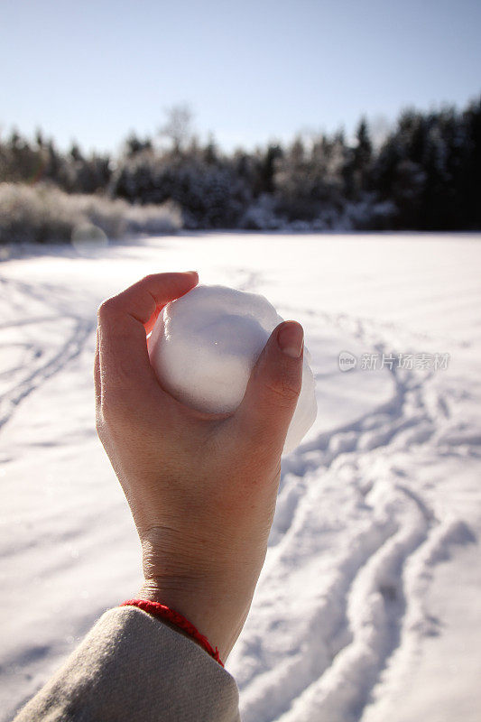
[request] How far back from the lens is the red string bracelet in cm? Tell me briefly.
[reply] I'd say 23.6 cm.
